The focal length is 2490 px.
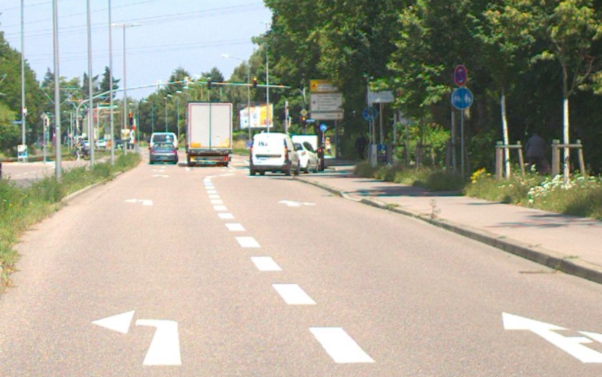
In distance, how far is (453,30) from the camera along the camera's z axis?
70393mm

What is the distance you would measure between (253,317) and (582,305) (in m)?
3.66

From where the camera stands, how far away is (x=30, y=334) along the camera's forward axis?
61.5ft

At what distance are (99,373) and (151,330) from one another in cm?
355

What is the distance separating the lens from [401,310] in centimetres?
2170

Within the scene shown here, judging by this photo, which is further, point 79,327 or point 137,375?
point 79,327

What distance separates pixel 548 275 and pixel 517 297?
12.7 ft

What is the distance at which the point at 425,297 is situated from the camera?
23590 mm

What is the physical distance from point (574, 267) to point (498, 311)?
7800 mm

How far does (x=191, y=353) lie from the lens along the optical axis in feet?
56.5

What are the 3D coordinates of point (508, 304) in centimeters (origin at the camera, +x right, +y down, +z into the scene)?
(186, 104, 2250)

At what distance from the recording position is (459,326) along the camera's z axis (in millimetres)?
19931

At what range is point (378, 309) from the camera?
70.5ft

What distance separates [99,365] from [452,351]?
276cm

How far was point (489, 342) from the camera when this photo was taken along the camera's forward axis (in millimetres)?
18237

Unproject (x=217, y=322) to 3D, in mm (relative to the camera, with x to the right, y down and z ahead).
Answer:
(-671, 1074, 19990)

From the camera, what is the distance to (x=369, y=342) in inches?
717

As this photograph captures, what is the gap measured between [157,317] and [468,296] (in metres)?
4.49

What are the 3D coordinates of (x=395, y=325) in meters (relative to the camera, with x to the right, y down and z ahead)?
(0.76, 1.10, 20.15)
